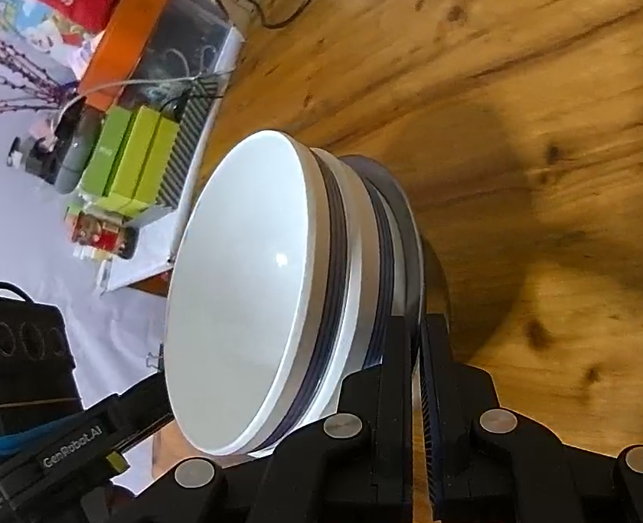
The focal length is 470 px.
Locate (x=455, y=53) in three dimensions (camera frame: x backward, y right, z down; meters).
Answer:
(-0.256, 0.078, -0.125)

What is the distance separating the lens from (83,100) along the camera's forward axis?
75.5cm

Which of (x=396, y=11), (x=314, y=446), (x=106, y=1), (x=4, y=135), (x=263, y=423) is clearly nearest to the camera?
(x=314, y=446)

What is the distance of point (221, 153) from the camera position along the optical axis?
575 millimetres

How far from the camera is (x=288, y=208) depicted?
0.172 m

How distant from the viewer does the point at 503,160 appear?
20.8cm

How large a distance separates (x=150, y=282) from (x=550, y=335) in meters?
1.281

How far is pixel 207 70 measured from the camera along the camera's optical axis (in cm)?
78.5

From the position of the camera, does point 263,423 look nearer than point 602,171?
Yes

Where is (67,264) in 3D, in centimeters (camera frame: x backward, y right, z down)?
(-120.9, -72.9, 2.7)

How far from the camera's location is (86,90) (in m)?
0.727

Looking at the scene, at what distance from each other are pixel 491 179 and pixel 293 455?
6.92 inches

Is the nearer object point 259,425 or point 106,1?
point 259,425

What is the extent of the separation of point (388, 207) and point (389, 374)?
2.41 inches

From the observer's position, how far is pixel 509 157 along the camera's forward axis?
0.205 metres

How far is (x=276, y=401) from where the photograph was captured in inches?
4.85

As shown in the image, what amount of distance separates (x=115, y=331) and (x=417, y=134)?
123.5cm

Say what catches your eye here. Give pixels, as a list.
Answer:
- plate (409,224)
